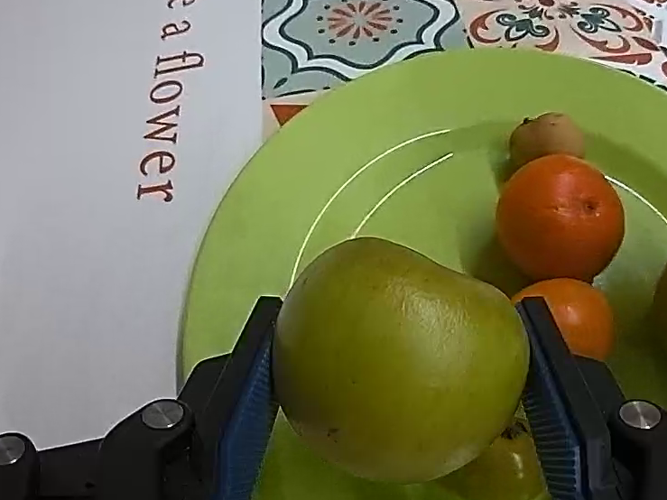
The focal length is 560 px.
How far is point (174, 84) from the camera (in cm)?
24.5
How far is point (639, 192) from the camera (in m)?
0.199
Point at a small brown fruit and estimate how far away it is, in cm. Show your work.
Pixel: (547, 138)
Endpoints: (508, 145), (582, 132)
Apparent size = sqrt((582 - 508)^2 + (145 - 132)^2) = 75 px
Real size ≈ 2.7 cm
Distance = focal length * real size / apparent size = 560 * 2.7 / 75 = 20.2 cm
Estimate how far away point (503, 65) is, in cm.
21.9
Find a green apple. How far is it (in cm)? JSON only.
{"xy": [398, 359], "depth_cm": 8.5}
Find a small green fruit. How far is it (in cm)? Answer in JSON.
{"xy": [502, 472], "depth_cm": 12.4}
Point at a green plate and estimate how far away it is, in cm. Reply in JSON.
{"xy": [317, 188], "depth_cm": 19.0}
